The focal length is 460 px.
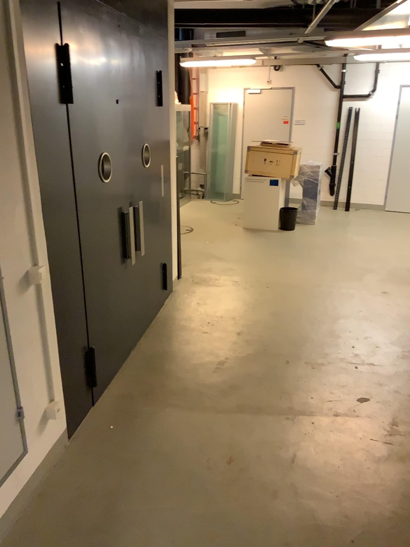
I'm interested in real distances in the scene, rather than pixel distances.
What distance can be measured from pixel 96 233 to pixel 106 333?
764mm

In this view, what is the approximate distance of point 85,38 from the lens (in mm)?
2584

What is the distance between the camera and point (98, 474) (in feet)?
8.19

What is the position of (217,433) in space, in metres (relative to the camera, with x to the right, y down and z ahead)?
(0.08, 1.03, 2.82)

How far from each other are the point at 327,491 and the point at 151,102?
3.20 m

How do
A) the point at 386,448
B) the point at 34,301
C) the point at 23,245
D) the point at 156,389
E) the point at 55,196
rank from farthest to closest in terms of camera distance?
the point at 156,389 → the point at 386,448 → the point at 55,196 → the point at 34,301 → the point at 23,245

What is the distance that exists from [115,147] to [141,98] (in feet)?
2.39

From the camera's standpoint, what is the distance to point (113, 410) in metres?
3.03

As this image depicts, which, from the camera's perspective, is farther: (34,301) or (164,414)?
(164,414)

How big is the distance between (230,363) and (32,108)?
2.35m

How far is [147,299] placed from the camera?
4.26 meters

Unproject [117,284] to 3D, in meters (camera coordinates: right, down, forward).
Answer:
(-0.65, 0.12, 3.41)

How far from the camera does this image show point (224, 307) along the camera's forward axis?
4.62 m

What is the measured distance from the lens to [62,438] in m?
2.67

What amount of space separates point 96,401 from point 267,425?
1.16 m

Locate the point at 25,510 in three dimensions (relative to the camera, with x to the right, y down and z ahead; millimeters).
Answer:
(-885, 1206, 2260)

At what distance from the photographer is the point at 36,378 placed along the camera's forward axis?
2.34 m

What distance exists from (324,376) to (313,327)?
0.86 m

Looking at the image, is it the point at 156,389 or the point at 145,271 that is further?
the point at 145,271

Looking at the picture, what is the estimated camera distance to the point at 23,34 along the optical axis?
6.67 feet

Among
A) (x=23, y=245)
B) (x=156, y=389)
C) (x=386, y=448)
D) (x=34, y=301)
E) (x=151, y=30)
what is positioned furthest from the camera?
(x=151, y=30)

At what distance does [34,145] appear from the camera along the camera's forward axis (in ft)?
7.12
